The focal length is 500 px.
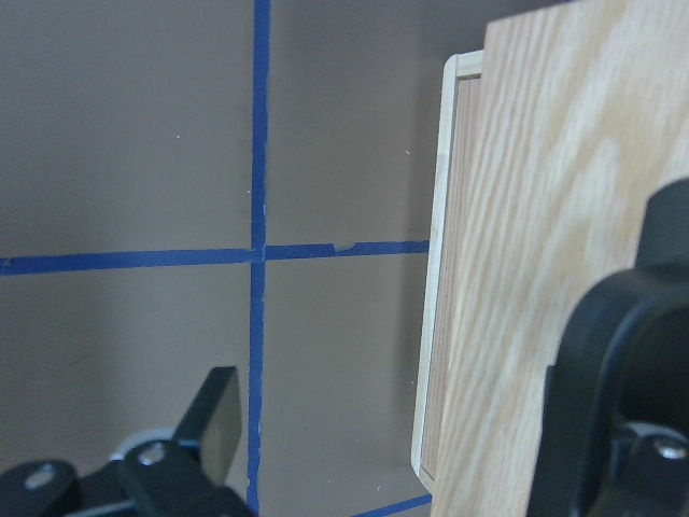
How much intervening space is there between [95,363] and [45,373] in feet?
0.088

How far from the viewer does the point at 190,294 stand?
32.2 centimetres

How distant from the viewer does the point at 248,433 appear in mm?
364

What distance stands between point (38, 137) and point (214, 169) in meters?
0.094

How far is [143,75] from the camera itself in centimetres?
28.1

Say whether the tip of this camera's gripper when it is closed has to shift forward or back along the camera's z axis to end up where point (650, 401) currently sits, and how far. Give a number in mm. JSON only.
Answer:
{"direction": "back", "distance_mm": 34}

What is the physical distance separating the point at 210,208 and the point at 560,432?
247mm

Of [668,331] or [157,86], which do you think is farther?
[157,86]

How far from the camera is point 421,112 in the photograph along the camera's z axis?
35.8 centimetres

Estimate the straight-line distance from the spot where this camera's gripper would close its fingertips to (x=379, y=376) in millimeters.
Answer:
248

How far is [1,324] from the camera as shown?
11.13 inches

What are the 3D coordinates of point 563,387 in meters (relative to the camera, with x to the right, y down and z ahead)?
(0.053, 0.033, 0.127)

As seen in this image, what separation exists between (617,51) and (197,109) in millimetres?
220

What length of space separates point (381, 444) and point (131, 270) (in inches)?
9.60

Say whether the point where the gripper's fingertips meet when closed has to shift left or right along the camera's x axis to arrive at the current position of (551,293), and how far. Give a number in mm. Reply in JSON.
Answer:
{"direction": "right", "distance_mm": 72}

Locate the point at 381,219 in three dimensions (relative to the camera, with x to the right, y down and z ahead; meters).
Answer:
(0.020, -0.027, 0.366)

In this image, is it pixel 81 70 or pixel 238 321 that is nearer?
pixel 81 70

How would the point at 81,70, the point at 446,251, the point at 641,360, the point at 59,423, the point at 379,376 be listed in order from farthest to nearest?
the point at 379,376 > the point at 446,251 > the point at 59,423 > the point at 81,70 > the point at 641,360

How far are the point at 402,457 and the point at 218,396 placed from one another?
0.343 meters

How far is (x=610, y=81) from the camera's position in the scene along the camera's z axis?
189 mm

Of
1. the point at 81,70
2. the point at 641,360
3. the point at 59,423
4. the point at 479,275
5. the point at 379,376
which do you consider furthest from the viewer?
the point at 379,376

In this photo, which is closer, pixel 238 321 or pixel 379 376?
pixel 238 321

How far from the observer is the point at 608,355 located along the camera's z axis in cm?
11.2

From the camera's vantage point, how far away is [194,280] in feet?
1.054

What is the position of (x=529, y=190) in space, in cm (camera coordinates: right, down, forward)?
(7.6, -2.9, 21.9)

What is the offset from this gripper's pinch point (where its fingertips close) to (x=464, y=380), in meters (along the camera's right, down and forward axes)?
(0.043, 0.022, 0.086)

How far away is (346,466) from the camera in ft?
1.343
